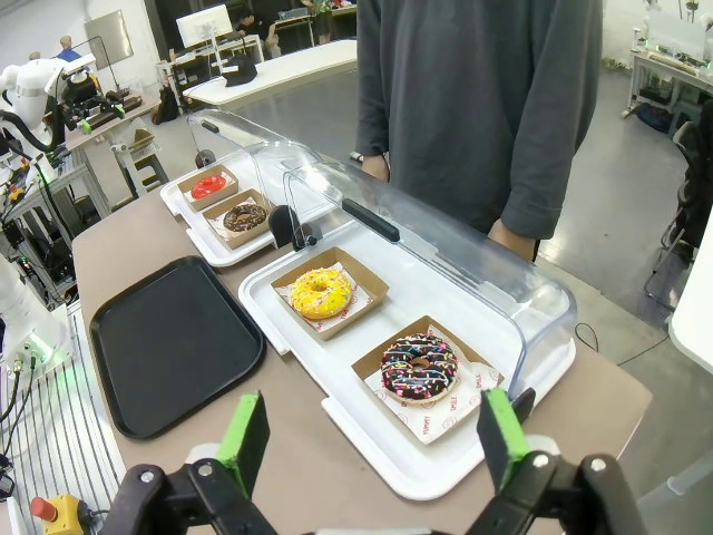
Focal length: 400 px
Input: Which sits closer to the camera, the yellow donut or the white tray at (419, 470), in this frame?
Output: The white tray
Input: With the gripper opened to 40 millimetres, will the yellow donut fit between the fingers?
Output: No
